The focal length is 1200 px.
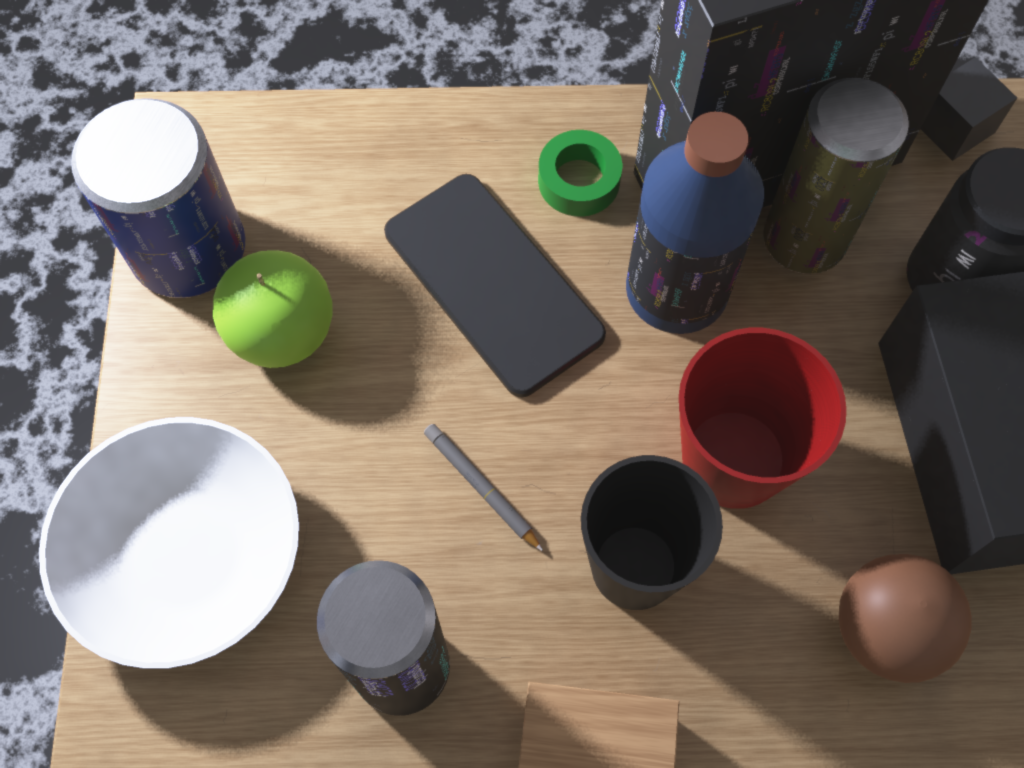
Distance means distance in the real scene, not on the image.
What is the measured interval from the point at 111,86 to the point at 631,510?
5.031 feet

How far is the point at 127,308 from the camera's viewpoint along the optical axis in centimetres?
74.1

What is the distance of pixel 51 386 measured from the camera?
1711mm

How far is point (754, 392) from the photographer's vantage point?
686mm

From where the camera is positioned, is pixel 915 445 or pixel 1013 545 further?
pixel 915 445

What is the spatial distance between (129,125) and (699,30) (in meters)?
0.313

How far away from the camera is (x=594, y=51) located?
6.338 ft

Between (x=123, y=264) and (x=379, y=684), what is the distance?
351 millimetres

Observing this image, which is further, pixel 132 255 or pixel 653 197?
pixel 132 255

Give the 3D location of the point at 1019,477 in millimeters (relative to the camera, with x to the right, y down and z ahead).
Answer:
(260, 48, 616)

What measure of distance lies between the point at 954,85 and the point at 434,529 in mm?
428

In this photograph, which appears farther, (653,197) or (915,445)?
(915,445)

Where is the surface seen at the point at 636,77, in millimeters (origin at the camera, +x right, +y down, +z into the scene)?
(198, -489, 1912)

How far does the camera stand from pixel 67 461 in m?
1.667

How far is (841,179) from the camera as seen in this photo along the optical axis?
2.117 ft

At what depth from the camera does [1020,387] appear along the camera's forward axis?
25.00 inches

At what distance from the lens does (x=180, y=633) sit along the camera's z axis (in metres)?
0.654

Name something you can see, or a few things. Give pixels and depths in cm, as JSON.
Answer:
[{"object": "cup", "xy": [758, 414], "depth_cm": 70.2}]
